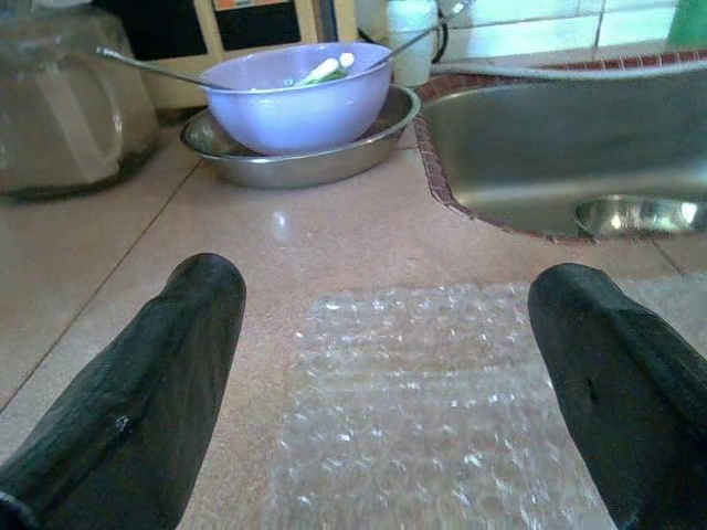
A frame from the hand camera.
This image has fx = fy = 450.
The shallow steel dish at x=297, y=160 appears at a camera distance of 11.0 inches.
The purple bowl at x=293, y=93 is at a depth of 10.9 inches.
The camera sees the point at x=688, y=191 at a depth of 20.7 inches.
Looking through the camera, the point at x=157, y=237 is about 10.9 inches away.
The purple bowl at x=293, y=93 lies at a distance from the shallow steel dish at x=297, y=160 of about 1.7 inches.
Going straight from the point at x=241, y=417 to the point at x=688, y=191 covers 23.2 inches.
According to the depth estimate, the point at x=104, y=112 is 12.6 inches from the camera.
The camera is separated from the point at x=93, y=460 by 2.1 inches.
